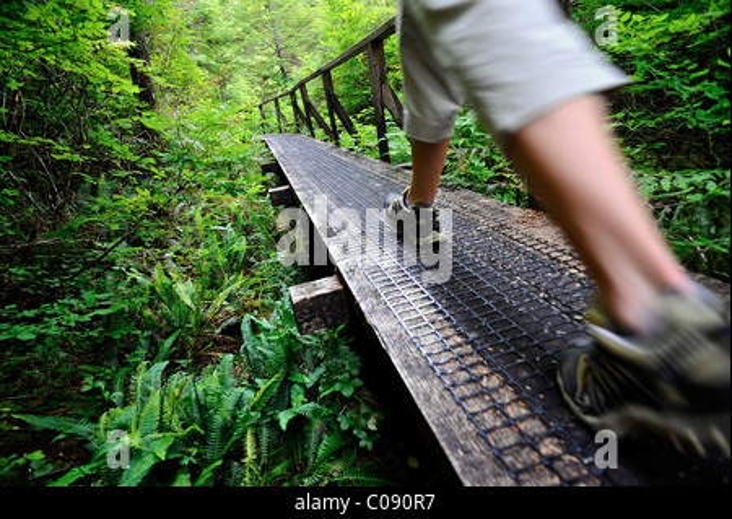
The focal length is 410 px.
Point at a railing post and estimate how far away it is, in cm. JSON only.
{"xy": [379, 95], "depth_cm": 296.4}
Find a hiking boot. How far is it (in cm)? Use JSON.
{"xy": [413, 222], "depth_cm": 143.7}
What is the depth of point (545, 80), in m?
0.649
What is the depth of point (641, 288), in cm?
63.3
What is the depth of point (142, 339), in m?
1.939
